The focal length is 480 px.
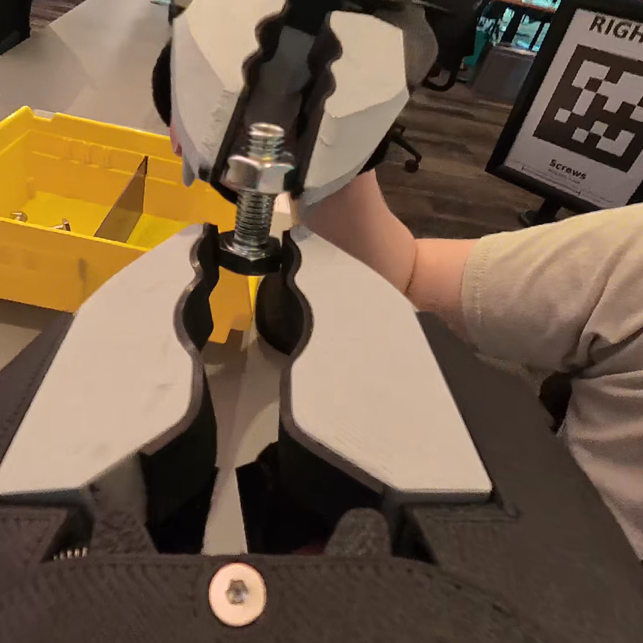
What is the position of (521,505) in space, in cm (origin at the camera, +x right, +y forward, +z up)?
(2.5, 7.0, -2.3)

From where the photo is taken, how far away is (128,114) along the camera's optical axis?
80.1 centimetres

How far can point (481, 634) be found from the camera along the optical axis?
0.178 feet

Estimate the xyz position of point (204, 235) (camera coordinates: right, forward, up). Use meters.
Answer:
(-0.030, 0.114, 0.022)

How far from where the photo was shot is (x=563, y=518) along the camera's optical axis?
69 mm

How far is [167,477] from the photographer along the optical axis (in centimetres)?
7.0

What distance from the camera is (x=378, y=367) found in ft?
0.282

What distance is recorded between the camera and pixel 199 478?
3.16 inches

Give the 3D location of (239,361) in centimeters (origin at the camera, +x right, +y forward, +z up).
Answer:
(-8.1, 44.1, -3.4)

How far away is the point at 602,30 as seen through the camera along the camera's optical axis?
71.7 cm

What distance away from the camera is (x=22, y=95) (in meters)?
0.747

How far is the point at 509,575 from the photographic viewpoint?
0.063 meters
